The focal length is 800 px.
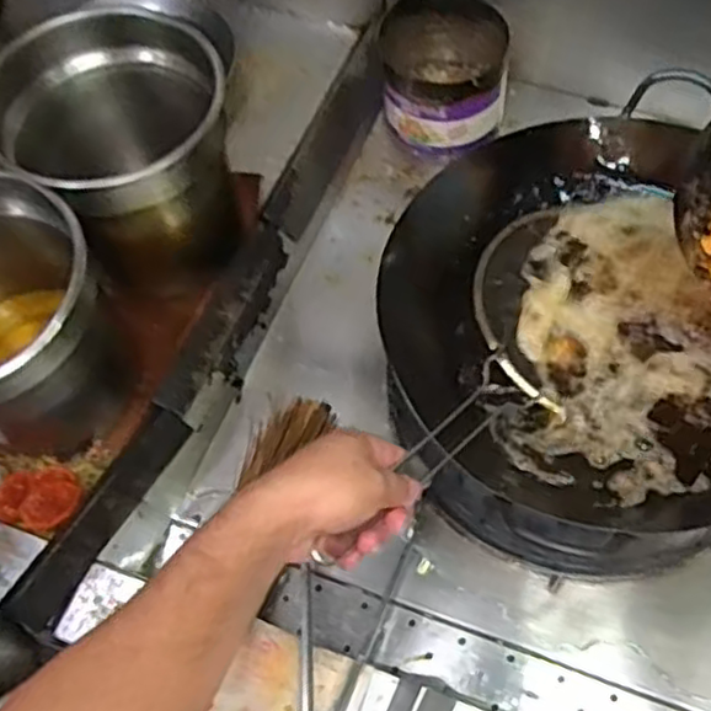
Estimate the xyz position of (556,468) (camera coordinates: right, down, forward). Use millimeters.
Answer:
(177, 99, 686)

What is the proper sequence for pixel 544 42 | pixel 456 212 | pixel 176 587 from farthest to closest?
pixel 544 42
pixel 456 212
pixel 176 587

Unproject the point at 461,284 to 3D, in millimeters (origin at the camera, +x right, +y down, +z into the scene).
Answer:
(108, -68, 810)

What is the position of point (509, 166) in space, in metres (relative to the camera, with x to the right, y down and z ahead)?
(0.159, -0.189, 0.837)

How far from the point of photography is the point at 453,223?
2.661 ft

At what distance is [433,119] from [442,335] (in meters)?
0.361

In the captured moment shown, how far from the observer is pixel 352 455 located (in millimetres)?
513

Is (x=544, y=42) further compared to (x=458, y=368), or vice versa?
(x=544, y=42)

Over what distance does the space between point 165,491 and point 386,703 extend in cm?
32.5

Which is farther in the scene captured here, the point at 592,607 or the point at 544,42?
the point at 544,42

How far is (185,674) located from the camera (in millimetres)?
420

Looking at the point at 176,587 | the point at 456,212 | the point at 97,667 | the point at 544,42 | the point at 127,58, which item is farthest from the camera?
the point at 544,42

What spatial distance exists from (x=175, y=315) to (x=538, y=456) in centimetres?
47.3

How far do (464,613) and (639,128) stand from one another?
534mm

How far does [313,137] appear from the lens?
1076 millimetres

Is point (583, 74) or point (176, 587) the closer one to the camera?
point (176, 587)

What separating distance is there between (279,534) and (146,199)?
472 mm

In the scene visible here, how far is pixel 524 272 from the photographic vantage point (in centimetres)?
80.4

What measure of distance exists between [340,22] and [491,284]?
23.41 inches

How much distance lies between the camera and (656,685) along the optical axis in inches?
27.86

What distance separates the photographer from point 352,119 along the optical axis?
3.608ft

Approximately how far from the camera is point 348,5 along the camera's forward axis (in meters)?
1.193

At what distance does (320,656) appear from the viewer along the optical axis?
0.722 m
